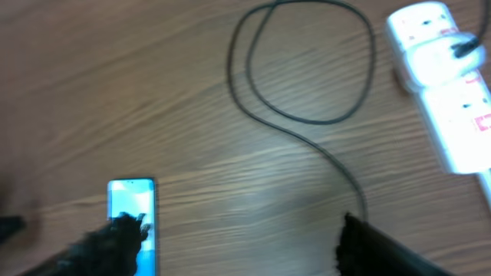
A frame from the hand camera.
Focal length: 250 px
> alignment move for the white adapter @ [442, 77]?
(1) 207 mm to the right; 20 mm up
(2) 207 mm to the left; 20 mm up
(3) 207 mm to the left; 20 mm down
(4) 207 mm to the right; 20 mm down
(1) 207 mm to the right; 20 mm up
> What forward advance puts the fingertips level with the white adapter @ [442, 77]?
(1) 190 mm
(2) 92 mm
(1) 190 mm
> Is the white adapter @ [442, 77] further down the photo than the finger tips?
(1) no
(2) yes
(1) no
